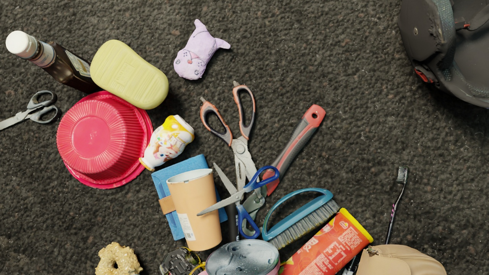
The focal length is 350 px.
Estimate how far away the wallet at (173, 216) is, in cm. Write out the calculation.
Opposite edges: (158, 170), (183, 238)
True span ≈ 13.3 cm
Apparent span = sqrt((183 - 158)^2 + (238 - 170)^2) = 72 px
Depth = focal length * true span / apparent span = 350 * 13.3 / 72 = 64.7 cm
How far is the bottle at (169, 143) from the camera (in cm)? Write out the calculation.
Opposite edges: (186, 122), (143, 166)
True span ≈ 11.2 cm
Apparent span = sqrt((186 - 143)^2 + (166 - 122)^2) = 62 px
Depth = focal length * true span / apparent span = 350 * 11.2 / 62 = 63.2 cm
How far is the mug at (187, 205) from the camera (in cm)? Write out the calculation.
Opposite edges: (188, 171), (208, 249)
True span ≈ 13.5 cm
Apparent span = sqrt((208 - 188)^2 + (249 - 171)^2) = 81 px
Depth = focal length * true span / apparent span = 350 * 13.5 / 81 = 58.3 cm
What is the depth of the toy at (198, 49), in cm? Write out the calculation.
Opposite edges: (211, 35), (179, 75)
True span ≈ 9.8 cm
Apparent span = sqrt((211 - 179)^2 + (75 - 35)^2) = 51 px
Depth = focal length * true span / apparent span = 350 * 9.8 / 51 = 67.3 cm
